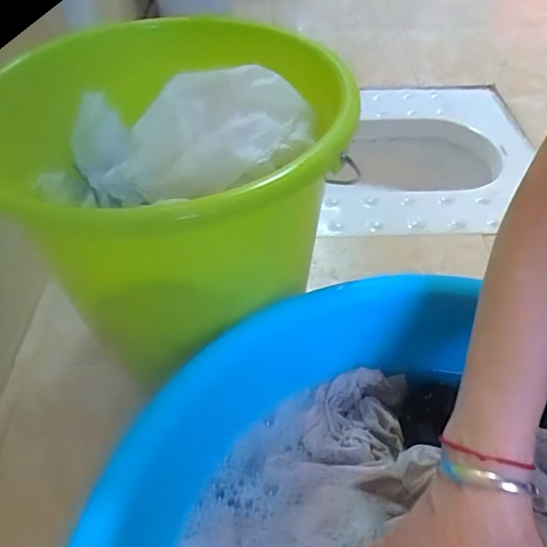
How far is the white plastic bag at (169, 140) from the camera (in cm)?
44.6
